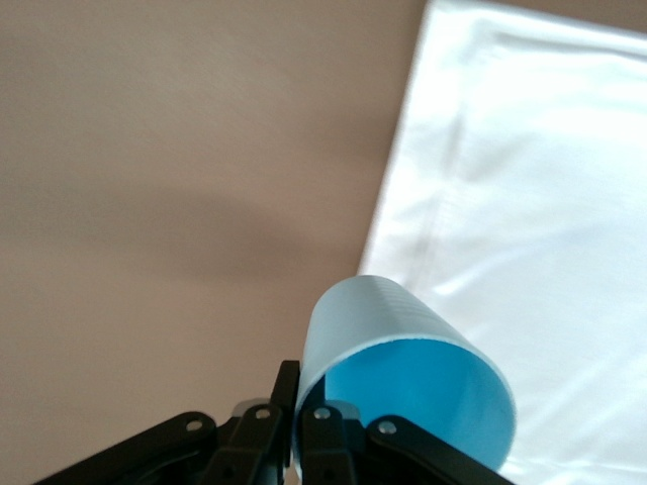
How far apart are the spot at pixel (406, 58) and the spot at pixel (404, 316) in real space, point to point? I need it in cm. around 19.3 cm
What's the distance from my viewpoint to the spot at pixel (593, 24)? I need it in cm. around 25.4 cm
From where this photo was taken, how far away is the spot at pixel (406, 58)? I need it in cm. around 26.2 cm
If I'm looking through this camera, how far away is the spot at pixel (526, 17)? I need it in cm. around 25.3 cm
Between the spot at pixel (563, 450) and the spot at pixel (148, 70), which is nearer the lens? the spot at pixel (148, 70)
From the camera's point of view, which is nearer: the spot at pixel (404, 316) or the spot at pixel (442, 293)? the spot at pixel (404, 316)
Compute the norm of the vector from the spot at pixel (148, 70) to the spot at pixel (442, 293). I need it in cm. around 27.1 cm
What is the Euclidean distance between the spot at pixel (563, 450) and the spot at pixel (593, 24)? I need it in cm. around 35.7 cm
